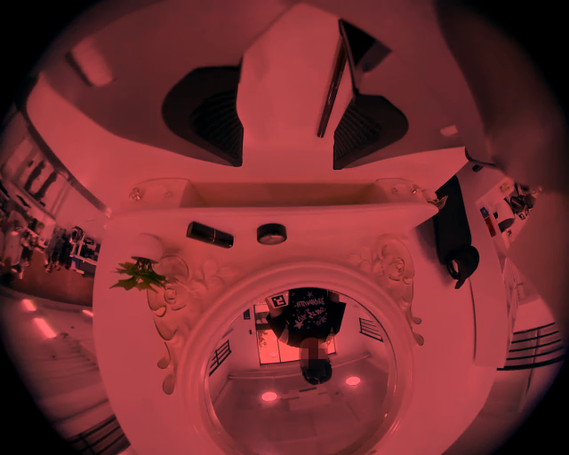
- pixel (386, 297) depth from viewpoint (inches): 9
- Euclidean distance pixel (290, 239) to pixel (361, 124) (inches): 9
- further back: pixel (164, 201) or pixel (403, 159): pixel (403, 159)
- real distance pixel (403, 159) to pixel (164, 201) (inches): 18
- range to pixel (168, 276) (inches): 8
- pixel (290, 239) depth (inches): 11
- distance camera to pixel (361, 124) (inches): 2
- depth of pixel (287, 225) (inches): 9
